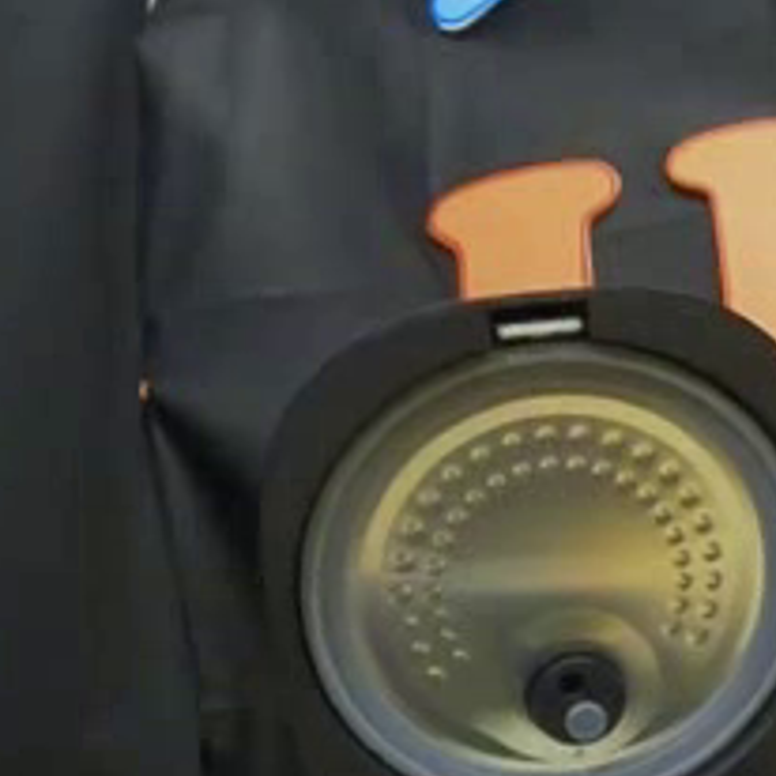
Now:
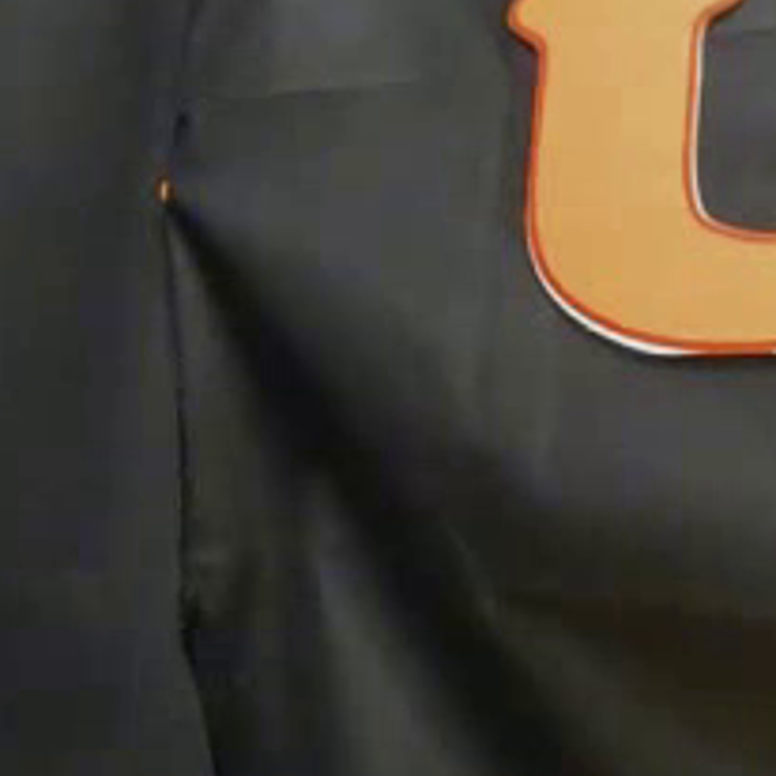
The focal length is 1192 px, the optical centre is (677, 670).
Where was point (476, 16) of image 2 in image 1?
[399, 227]
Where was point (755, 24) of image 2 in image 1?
[628, 222]
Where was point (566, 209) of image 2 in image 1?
hidden
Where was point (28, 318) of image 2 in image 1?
[37, 501]
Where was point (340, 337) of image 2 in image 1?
[315, 501]
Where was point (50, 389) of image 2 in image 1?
[63, 562]
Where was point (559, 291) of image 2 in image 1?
hidden
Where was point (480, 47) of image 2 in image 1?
[406, 254]
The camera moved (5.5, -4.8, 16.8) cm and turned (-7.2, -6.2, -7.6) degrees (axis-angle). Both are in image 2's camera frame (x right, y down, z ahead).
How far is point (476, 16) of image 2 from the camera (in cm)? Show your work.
Match in image 1: (399, 227)
Lens distortion: too large to triangulate
Estimated depth ≈ 64.2 cm
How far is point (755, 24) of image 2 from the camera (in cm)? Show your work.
Match in image 1: (628, 222)
Lens distortion: too large to triangulate
Estimated depth ≈ 56.8 cm
